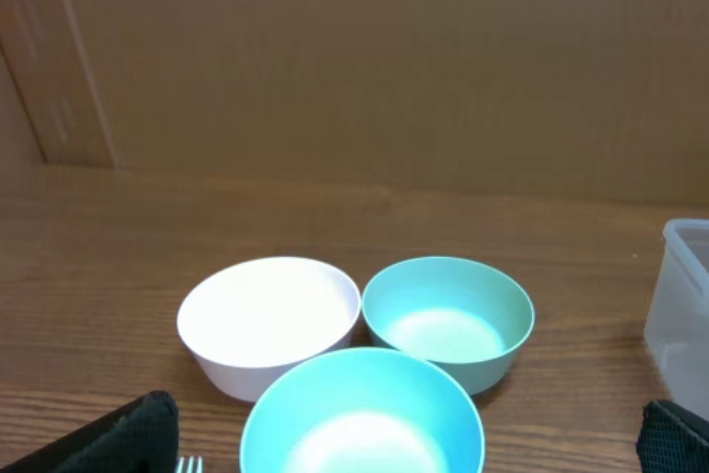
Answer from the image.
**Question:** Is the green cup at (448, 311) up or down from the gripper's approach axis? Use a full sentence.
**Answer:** For pointing at the green cup at (448, 311), the required vertical shift in the gripper's own frame is down.

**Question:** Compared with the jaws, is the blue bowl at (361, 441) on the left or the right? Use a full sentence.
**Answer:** Aligning the TCP with the blue bowl at (361, 441) requires a shift to the left.

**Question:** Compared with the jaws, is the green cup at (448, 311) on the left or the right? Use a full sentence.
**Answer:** Aligning the TCP with the green cup at (448, 311) requires a shift to the right.

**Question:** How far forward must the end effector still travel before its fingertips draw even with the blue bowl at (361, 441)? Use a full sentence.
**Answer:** Along the tool axis, the blue bowl at (361, 441) sits beyond the tool tip by 128 mm.

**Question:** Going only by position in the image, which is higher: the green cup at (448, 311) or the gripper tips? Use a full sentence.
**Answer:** In the image, the green cup at (448, 311) appears higher than the gripper tips.

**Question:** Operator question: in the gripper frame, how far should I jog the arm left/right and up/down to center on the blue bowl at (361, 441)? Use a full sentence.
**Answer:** The sideways and vertical offset from the gripper's axis to the blue bowl at (361, 441) is 30 mm left and 151 mm down.

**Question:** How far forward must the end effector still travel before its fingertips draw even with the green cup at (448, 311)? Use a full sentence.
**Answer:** Moving straight along its axis, the tool tip reaches the level of the green cup at (448, 311) after 254 mm.

